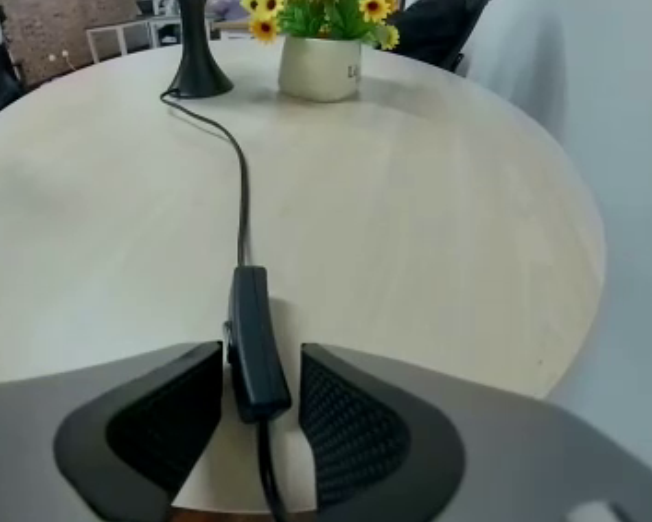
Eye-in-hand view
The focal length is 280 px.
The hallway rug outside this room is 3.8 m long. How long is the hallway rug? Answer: 3.8 m
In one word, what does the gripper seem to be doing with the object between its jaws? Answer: Grasping
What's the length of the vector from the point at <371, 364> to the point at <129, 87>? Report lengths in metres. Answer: 0.483 meters
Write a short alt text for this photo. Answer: Gripper around a black inline cord switch
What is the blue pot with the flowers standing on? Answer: The pot is white; it's on a table.
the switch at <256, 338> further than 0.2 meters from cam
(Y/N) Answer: N
